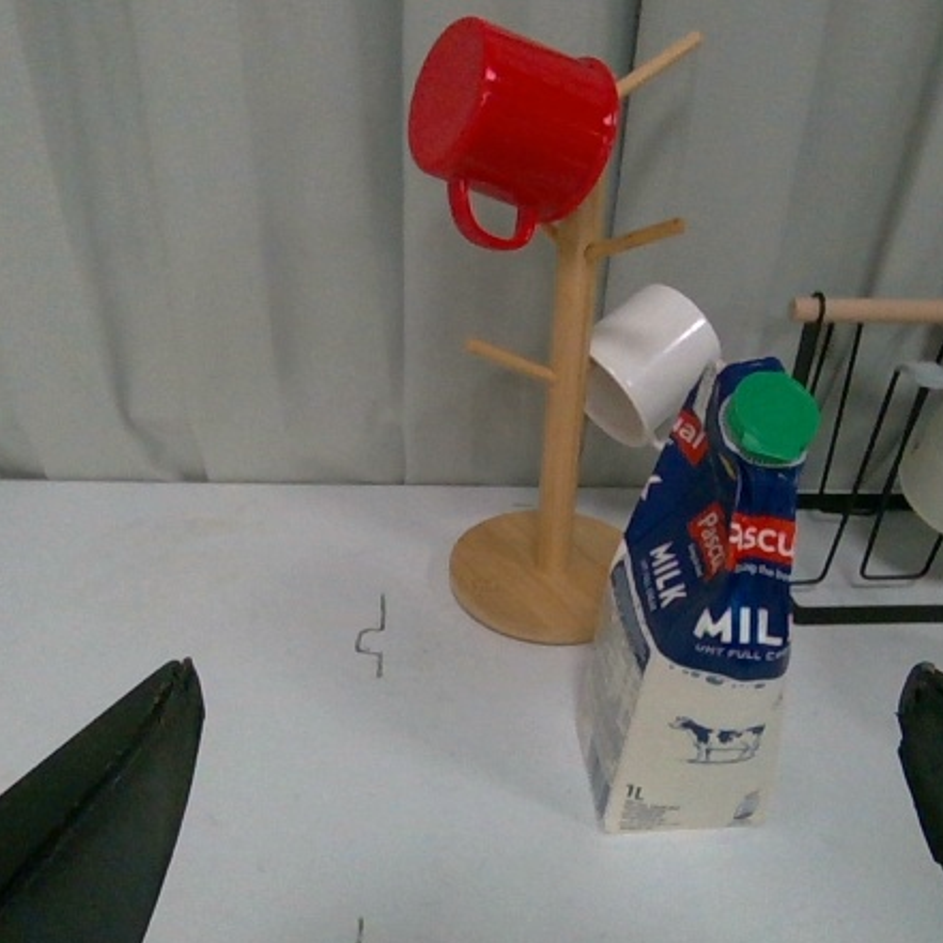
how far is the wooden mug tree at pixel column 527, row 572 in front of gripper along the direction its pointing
The wooden mug tree at pixel column 527, row 572: 34.5 cm.
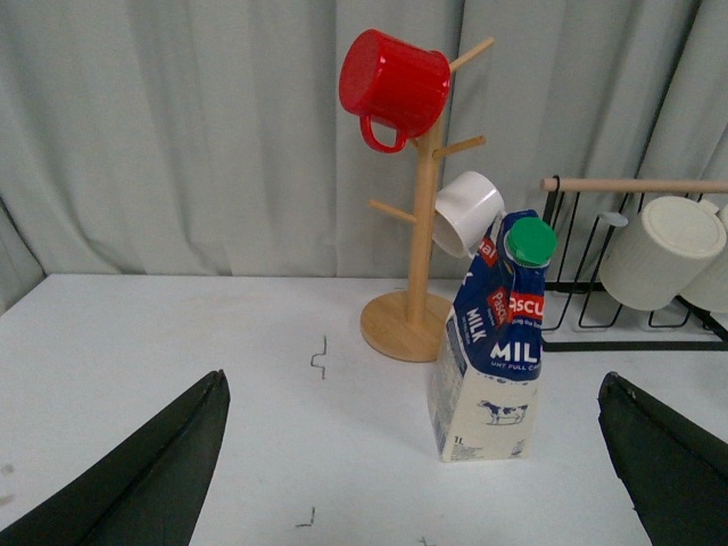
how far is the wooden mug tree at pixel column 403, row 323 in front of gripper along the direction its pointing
The wooden mug tree at pixel column 403, row 323: 34.5 cm.
